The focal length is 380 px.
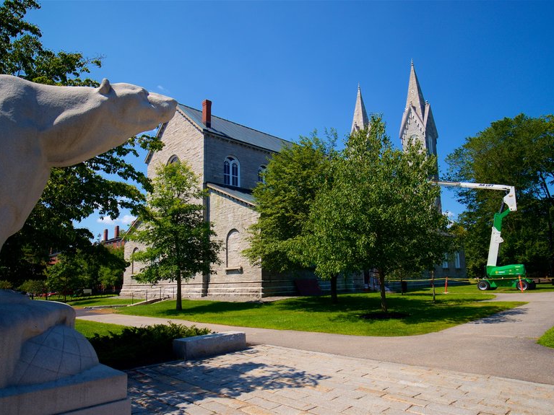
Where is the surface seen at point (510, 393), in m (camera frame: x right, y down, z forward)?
(3.28, 2.62, 5.20)

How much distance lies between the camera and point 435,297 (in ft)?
76.2

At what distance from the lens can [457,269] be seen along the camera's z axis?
5069 cm

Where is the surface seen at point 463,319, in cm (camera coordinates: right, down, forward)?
(676, 406, 1346)

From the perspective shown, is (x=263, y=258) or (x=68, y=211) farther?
(x=263, y=258)

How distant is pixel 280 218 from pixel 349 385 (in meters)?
16.3

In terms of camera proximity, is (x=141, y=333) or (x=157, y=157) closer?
(x=141, y=333)

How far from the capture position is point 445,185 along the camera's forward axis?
33234mm

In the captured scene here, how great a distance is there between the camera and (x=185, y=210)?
864 inches

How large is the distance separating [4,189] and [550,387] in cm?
727

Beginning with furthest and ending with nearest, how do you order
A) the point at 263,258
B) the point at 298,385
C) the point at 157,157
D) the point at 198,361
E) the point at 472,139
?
the point at 472,139 > the point at 157,157 > the point at 263,258 > the point at 198,361 > the point at 298,385

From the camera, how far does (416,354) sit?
7976mm

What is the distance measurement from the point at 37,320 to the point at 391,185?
13343mm

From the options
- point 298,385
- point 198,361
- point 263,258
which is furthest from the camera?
point 263,258

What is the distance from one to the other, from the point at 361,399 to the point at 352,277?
28.4 m

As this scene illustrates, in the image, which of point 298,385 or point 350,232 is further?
point 350,232

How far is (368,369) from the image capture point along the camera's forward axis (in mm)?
6595

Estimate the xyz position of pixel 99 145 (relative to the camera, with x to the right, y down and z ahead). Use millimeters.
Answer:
(-1779, -623, 3814)

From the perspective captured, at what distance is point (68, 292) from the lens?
43.1 m

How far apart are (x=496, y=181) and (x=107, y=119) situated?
1718 inches

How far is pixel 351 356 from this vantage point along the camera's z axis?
791 cm

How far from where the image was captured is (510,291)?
86.1ft

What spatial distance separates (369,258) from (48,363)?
1264 cm
